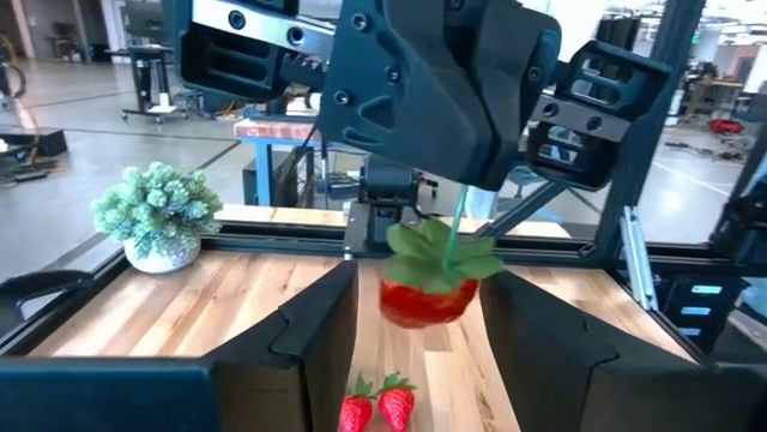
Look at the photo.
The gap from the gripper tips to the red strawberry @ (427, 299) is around 4 millimetres.
